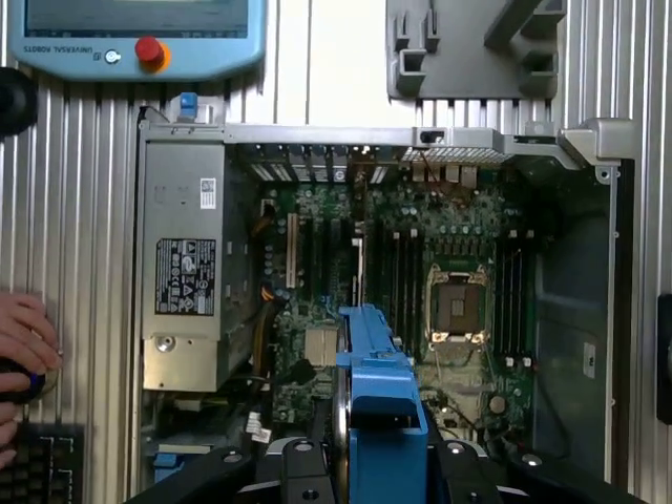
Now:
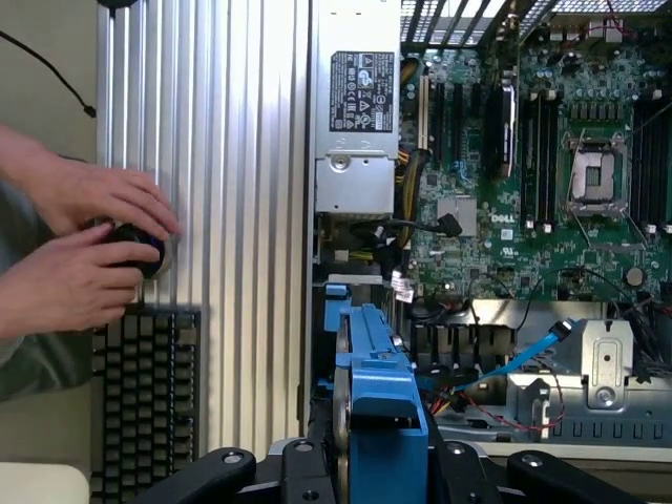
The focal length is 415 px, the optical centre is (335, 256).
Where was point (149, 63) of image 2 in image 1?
[37, 188]
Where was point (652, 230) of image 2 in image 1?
[511, 362]
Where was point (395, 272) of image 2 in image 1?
[252, 413]
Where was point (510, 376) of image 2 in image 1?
out of view
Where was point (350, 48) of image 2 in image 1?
[174, 236]
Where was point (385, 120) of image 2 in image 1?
[207, 304]
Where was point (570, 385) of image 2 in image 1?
out of view
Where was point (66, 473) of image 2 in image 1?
out of view
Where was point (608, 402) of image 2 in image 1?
out of view
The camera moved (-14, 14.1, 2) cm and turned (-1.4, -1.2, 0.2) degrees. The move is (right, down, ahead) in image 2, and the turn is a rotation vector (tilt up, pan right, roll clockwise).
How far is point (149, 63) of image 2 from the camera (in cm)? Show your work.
In image 1: (37, 188)
Lens distortion: small
Without the rotation = (37, 188) rotated by (1.4, 1.2, -0.2) degrees = (49, 180)
Disparity in y = 180 − 63 = 117 px
Pixels from centre = 180 − 256 = -76 px
Depth = (focal length × move down − pixels from centre × move ahead) / disparity = (415 × 14.1 − (-76) × 2) / 117 = (5851.5 − (-152)) / 117 = 6003.5 / 117 = 51.3 cm
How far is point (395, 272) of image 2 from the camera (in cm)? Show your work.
In image 1: (252, 413)
Lens distortion: small
Without the rotation = (252, 413) rotated by (1.4, 1.2, -0.2) degrees = (262, 401)
Disparity in x = 262 − 395 = -133 px
Pixels from centre = 262 − 335 = -73 px
Depth = (focal length × move right − pixels from centre × move ahead) / disparity = (415 × (-14) − (-73) × 2) / (-133) = (-5810 − (-146)) / (-133) = -5664 / (-133) = 42.6 cm
